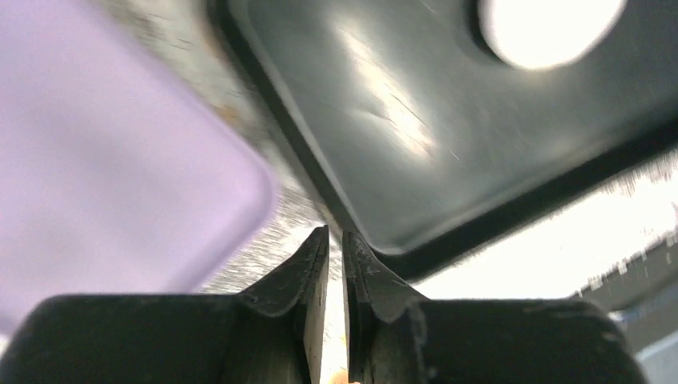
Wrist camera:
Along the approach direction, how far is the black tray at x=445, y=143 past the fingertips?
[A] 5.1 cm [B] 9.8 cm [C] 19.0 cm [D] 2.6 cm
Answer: B
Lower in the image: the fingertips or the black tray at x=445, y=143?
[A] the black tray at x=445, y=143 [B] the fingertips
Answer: B
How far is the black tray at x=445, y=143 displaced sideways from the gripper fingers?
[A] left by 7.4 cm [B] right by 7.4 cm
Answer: B
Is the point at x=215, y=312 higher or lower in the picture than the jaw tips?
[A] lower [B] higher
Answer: A
